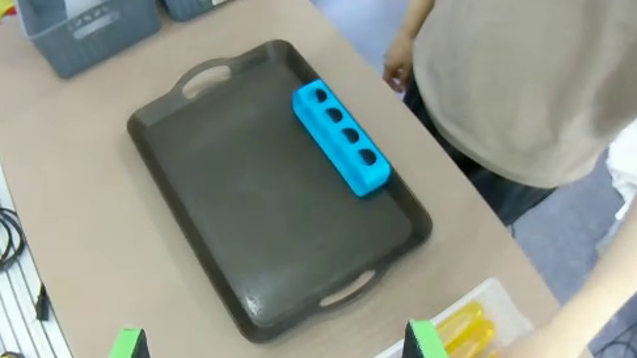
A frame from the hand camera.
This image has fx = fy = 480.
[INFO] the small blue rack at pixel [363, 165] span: 17.6cm
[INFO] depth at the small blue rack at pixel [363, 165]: 59.7cm
